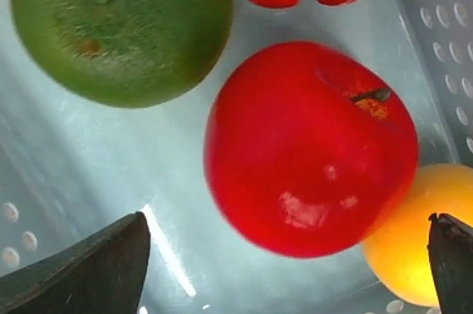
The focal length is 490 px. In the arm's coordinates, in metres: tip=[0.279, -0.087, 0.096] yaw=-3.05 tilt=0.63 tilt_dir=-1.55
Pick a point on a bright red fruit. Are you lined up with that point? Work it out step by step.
Bright red fruit: pixel (311, 145)
Where the gripper would land if it went straight down: (285, 205)
Error right in the image ≈ 0.009 m
Error up in the image ≈ 0.020 m
Image right, in the arm's axes = (cos(yaw), sin(yaw)) = (cos(-3.05), sin(-3.05)) = (-0.996, -0.091)
Image up, in the arm's axes = (-sin(yaw), cos(yaw)) = (0.091, -0.996)
Move = error right × image right + error up × image up = 0.009 × (-0.996, -0.091) + 0.020 × (0.091, -0.996) = (-0.007, -0.021) m
Target = tip + move = (0.279, -0.087) + (-0.007, -0.021) = (0.272, -0.108) m
Distance to move = √((-0.007)² + (-0.021)²) = 0.022 m
Lined up (within 0.02 m)? 0.022 ≥ 0.02, so no
